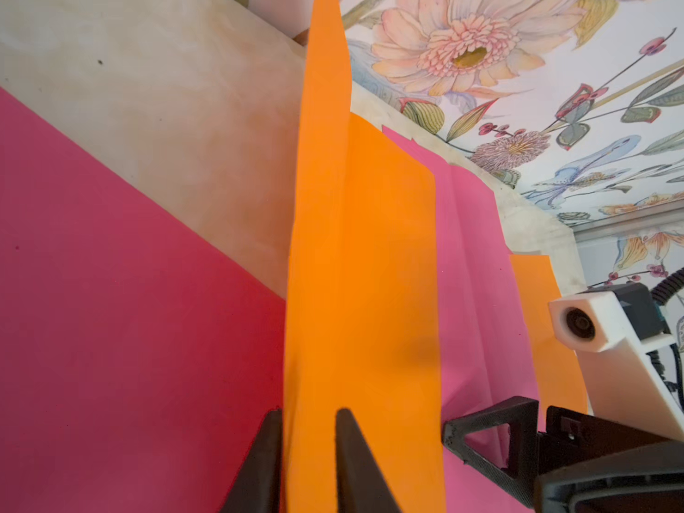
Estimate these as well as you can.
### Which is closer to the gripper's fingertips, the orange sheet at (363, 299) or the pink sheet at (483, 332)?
The nearer one: the orange sheet.

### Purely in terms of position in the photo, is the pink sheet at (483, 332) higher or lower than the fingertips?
The pink sheet at (483, 332) is higher in the photo.

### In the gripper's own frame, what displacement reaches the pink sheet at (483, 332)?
It's 0.153 m right, 0.095 m down and 0.154 m forward in the gripper's frame.

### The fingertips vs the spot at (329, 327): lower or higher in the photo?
The fingertips are lower in the photo.

